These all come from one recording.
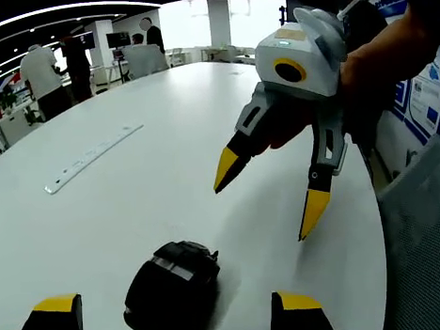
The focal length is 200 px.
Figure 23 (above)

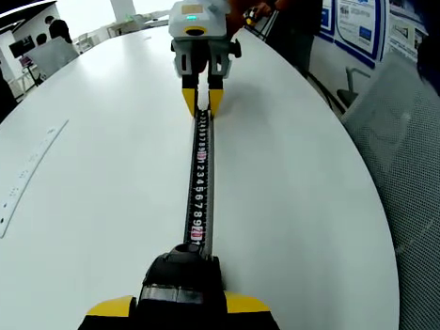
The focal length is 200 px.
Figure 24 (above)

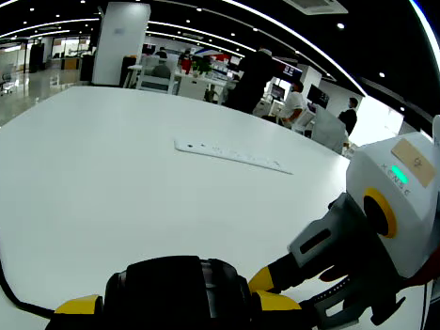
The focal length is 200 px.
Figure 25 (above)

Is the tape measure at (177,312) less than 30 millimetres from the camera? No.
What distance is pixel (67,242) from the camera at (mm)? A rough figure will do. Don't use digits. One hundred thirty-four millimetres.
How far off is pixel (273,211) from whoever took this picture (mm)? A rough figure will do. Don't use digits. Three hundred two millimetres.
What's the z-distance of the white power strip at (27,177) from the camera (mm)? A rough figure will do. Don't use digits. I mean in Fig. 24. Two hundred thirty-nine millimetres.
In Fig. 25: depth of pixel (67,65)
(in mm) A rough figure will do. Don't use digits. Three thousand nine hundred eighty-one millimetres.
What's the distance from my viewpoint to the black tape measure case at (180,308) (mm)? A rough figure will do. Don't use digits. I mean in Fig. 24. Seventy-two millimetres.
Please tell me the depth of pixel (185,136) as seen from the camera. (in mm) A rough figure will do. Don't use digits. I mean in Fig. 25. Four hundred thirty-nine millimetres.
